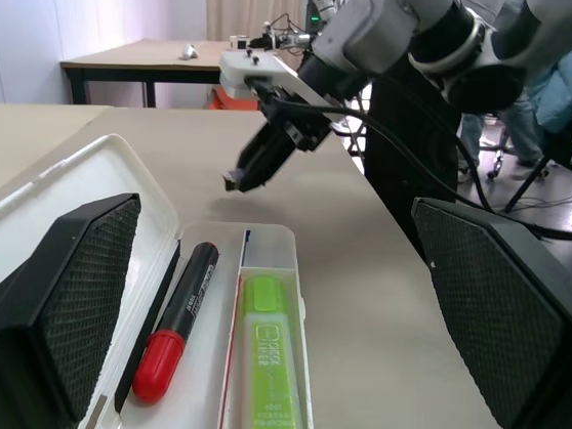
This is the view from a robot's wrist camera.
- the red marker @ (162, 356) grip opening (inches): 0.6
- distance from the green marker @ (272, 403) to the red marker @ (162, 356) (inches): 2.3
